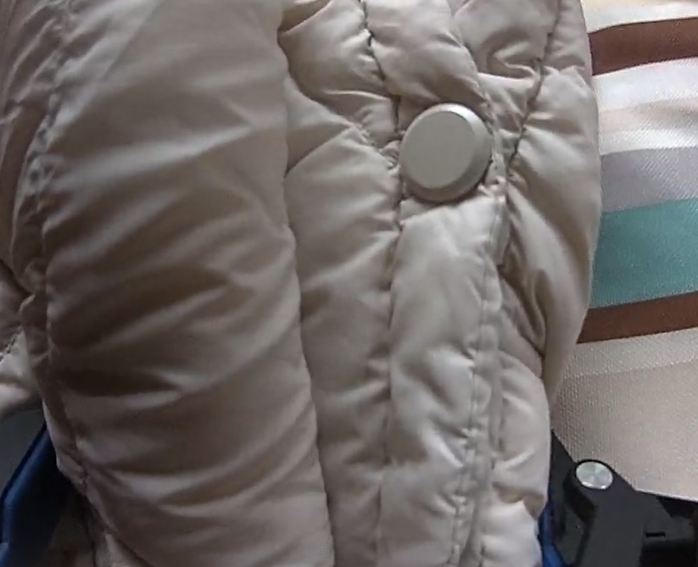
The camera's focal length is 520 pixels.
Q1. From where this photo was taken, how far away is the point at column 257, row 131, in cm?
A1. Somewhere near 6.6 cm.

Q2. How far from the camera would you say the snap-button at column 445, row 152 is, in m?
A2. Maybe 0.076 m.

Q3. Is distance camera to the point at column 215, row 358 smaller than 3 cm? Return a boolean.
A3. False

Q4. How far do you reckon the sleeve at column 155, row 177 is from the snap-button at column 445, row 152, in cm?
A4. ~4.2 cm

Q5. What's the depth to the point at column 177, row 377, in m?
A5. Looks like 0.065 m.

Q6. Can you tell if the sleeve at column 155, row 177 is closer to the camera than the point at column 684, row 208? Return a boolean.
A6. True

